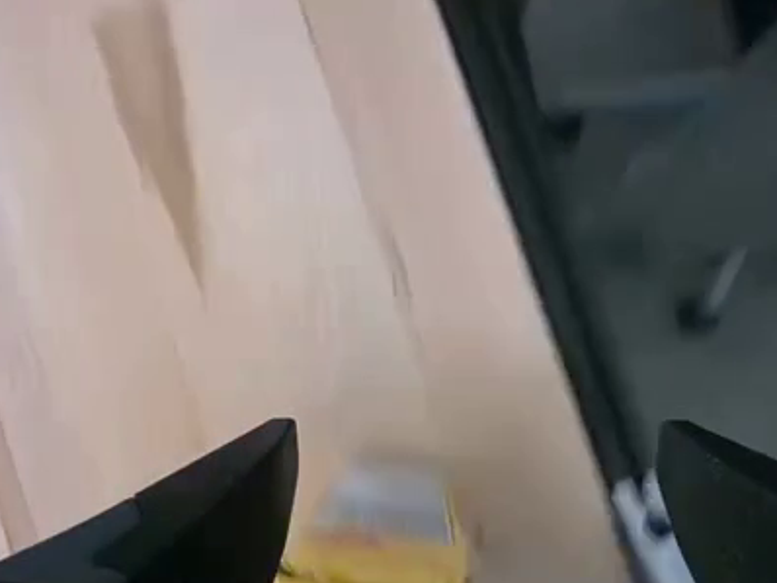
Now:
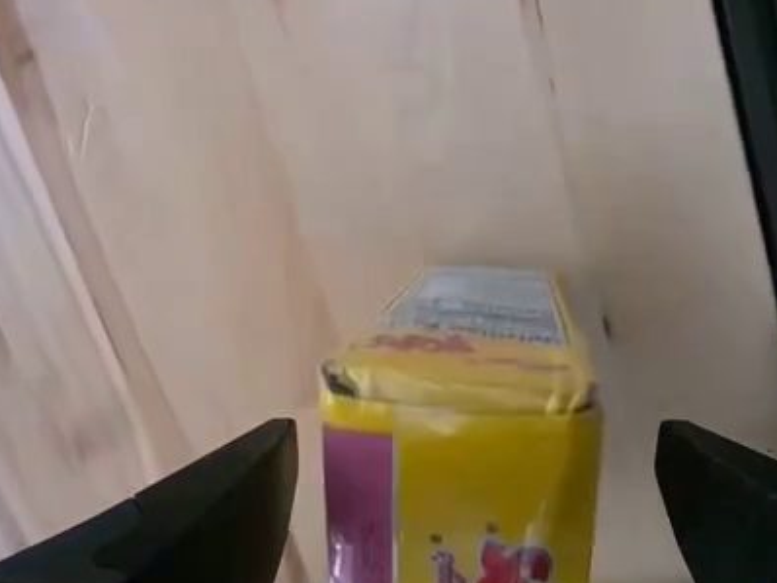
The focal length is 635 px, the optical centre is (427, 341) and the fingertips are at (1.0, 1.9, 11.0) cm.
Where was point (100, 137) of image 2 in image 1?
[36, 386]
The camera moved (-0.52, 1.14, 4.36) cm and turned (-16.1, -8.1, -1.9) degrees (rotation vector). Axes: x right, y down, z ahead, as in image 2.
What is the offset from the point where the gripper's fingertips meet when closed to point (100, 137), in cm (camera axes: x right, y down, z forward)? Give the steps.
Match in image 1: (36, 386)
Lens distortion: small
Corrected for the turn = (36, 386) rotated by (16.1, 8.1, 1.9) degrees = (146, 197)
Parallax in y = 197 − 137 = 60 px
Pixels from centre = 197 − 341 = -144 px
Depth = (focal length × move down − pixels from centre × move ahead) / parallax = (635 × 1.14 − (-144) × 4.36) / 60 = (723.9 − (-627.84)) / 60 = 1351.74 / 60 = 22.5 cm
Right of the camera = (x − centre x) × depth / focal length = (100 − 427) × 22.5 / 635 = -11.6 cm
Down from the camera = (y − centre y) × depth / focal length = (137 − 341) × 22.5 / 635 = -7.2 cm
Offset = (right, down, depth) − fingertips = (-11.6, -7.2, 22.5) − (1.0, 1.9, 11.0) = (-12.6, -9.1, 11.5) cm
Between the fingers? no
